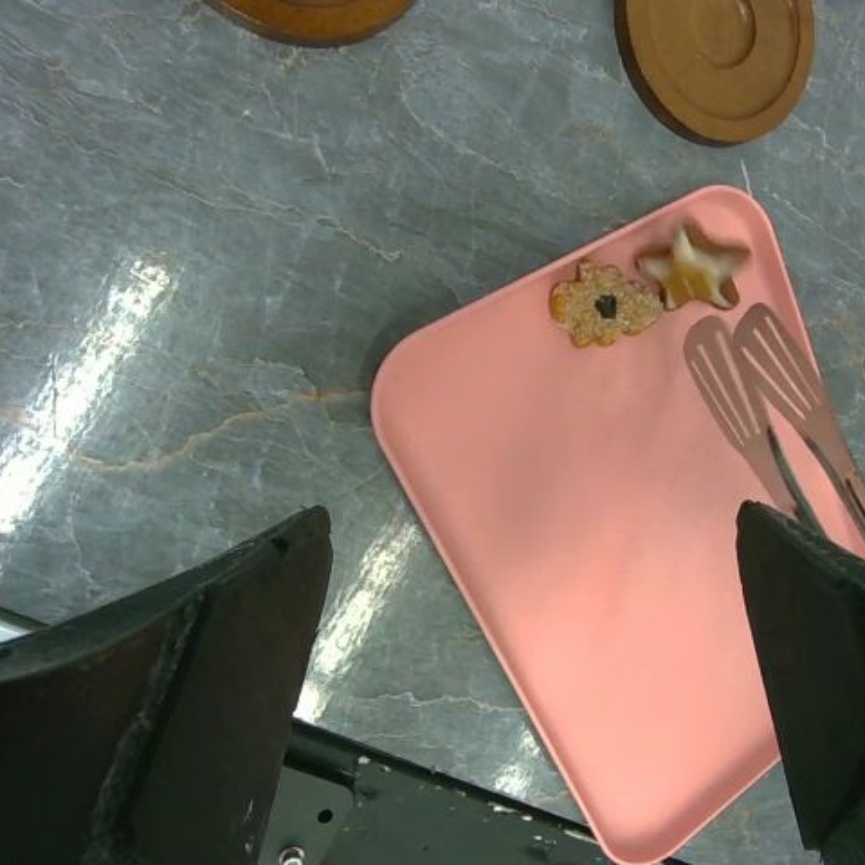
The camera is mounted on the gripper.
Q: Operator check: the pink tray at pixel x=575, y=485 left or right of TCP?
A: right
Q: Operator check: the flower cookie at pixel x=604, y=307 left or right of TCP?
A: right
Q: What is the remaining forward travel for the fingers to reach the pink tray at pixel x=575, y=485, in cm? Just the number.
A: 11.8
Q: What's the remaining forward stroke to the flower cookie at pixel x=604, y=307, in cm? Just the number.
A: 17.1
